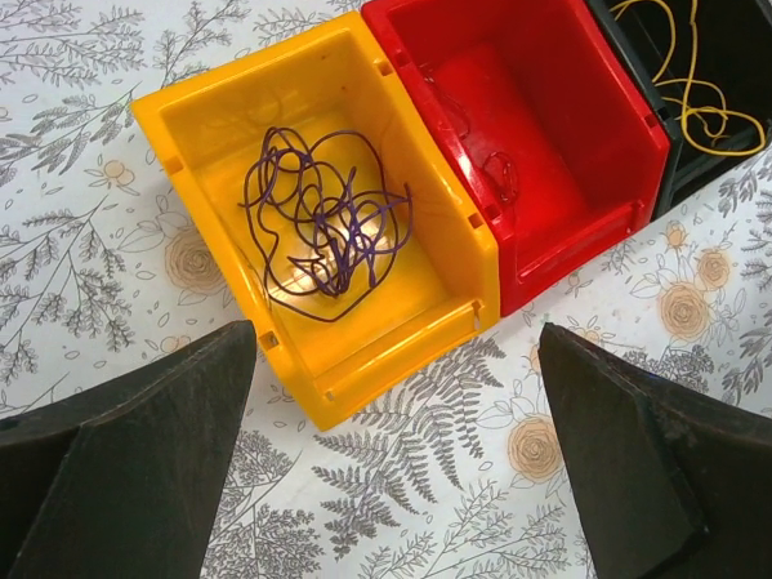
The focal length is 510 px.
The forward offset of the red bin located at <529, 102> from the gripper's fingertips along the gripper's pointing direction is 233 millimeters.
The forward offset of the yellow bin located at <325, 81> from the gripper's fingertips along the gripper's pointing direction is 172 millimeters.
With the gripper as reference, the yellow bin located at <325, 81> sits to the left.
Laterally, the red bin located at <529, 102> lies away from the gripper tips by 88 millimeters right.
